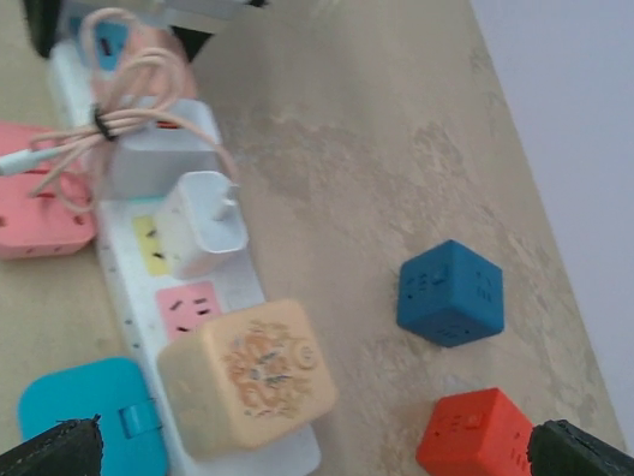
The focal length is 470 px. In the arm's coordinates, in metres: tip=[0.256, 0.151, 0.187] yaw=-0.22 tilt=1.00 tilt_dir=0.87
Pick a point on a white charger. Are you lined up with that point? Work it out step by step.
White charger: at (199, 222)
Spot straight below the gripper: (121, 463)
Gap right in the image ≈ 0.007 m
Gap up in the image ≈ 0.102 m
Image right, in the arm's axes = (cos(yaw), sin(yaw)) = (cos(-0.22), sin(-0.22)) = (0.976, -0.218)
Image up, in the arm's axes = (-sin(yaw), cos(yaw)) = (0.218, 0.976)
Move = gap right × image right + gap up × image up = 0.007 × (0.976, -0.218) + 0.102 × (0.218, 0.976) = (0.029, 0.098) m
Target = tip + move = (0.256, 0.151) + (0.029, 0.098) = (0.285, 0.249) m
Length of the move = √(0.029² + 0.098²) = 0.102 m
Lined up (within 0.02 m)? 0.102 ≥ 0.02, so no
